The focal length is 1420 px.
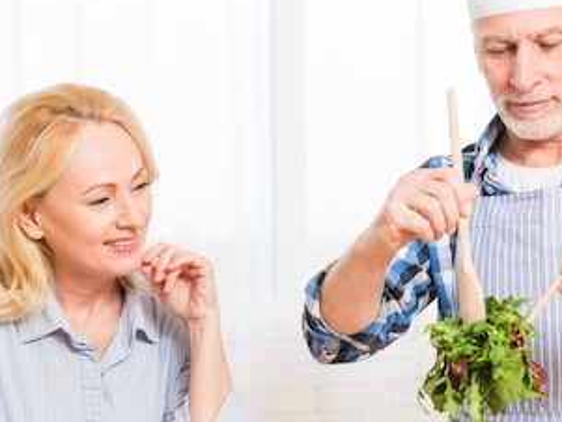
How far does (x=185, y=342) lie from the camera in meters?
2.92

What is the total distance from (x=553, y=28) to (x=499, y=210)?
380 mm

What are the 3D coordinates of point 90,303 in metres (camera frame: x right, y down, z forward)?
(-0.38, 0.19, 2.90)

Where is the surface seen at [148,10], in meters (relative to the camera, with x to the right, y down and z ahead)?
(-0.40, -0.61, 4.38)

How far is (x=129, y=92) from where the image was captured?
437cm

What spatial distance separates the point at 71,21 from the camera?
429cm

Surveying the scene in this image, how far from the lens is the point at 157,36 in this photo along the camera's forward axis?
4.40 metres

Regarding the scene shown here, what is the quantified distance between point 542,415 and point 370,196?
2.05m

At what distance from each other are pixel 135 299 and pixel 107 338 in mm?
100

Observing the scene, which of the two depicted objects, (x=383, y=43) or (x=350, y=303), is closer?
(x=350, y=303)

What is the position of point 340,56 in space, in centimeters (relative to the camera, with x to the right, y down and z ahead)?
(20, -50, 466)

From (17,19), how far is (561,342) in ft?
7.04

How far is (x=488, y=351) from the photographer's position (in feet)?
6.88

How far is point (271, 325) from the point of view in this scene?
4514 millimetres

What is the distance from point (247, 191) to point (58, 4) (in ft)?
2.65

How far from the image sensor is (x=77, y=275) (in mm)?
2891

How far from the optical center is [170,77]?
4417 millimetres

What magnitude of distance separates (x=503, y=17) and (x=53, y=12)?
6.27ft

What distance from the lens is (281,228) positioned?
4610 millimetres

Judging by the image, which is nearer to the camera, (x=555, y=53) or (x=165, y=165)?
(x=555, y=53)

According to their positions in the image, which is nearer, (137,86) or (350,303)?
(350,303)
